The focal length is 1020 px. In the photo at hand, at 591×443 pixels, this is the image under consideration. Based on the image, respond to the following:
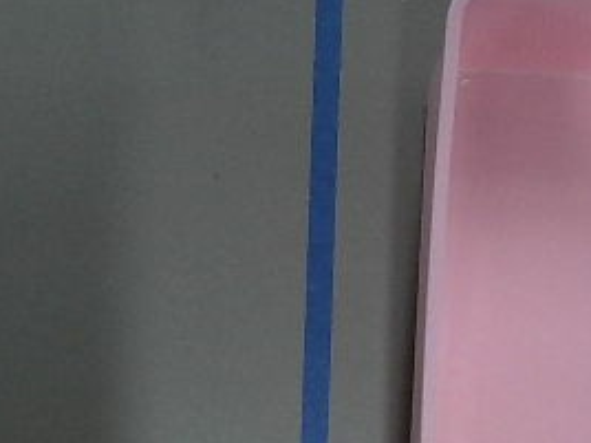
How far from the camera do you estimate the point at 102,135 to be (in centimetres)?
38.6

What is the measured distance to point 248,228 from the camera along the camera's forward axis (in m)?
0.386

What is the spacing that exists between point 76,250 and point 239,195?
0.064 m

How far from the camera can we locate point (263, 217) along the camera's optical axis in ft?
1.268

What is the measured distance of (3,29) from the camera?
0.386 metres

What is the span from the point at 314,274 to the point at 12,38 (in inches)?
5.62

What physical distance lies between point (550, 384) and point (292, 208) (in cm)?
11.9

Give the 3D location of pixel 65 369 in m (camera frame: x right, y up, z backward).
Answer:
(-0.086, -0.056, -0.385)

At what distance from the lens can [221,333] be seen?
38.6 centimetres

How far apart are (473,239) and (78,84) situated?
15.9cm

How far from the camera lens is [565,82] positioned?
1.261 ft

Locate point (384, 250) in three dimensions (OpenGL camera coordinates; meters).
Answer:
(0.034, -0.011, -0.387)

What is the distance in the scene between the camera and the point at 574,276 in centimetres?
38.4

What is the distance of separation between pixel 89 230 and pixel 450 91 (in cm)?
16.2

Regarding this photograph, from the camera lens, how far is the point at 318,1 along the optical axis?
388 millimetres

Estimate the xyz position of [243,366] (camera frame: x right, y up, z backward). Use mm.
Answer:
(-20, -55, -386)

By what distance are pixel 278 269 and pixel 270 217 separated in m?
0.020

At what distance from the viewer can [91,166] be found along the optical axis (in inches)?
15.19
